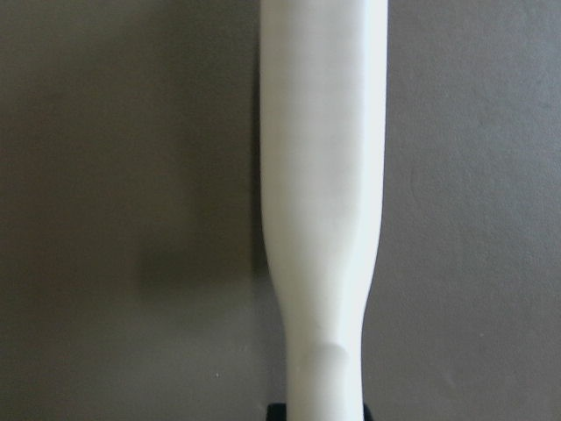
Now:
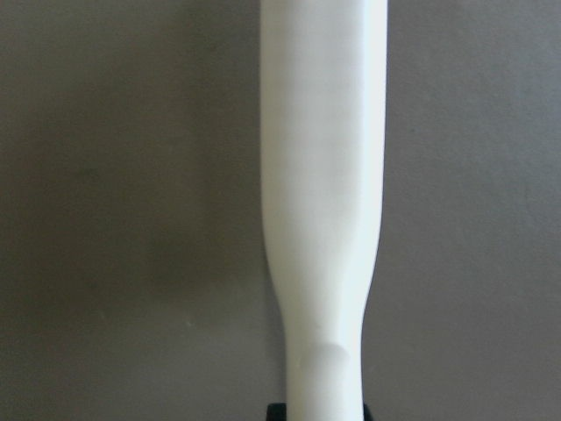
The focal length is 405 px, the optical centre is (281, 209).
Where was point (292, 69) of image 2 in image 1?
moved
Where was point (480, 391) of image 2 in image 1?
hidden
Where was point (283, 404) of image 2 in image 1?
on the gripper
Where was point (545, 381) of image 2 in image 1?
[402, 366]
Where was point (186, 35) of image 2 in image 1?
out of view
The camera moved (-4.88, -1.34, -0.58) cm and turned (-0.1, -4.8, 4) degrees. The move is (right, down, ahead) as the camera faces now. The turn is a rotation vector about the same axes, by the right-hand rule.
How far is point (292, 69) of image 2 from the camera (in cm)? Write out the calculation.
Same point in image 1: it moved, so can't triangulate
Depth ≈ 10.5 cm
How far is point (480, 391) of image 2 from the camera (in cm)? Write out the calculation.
Same point in image 1: hidden, so can't triangulate
Depth ≈ 19.9 cm
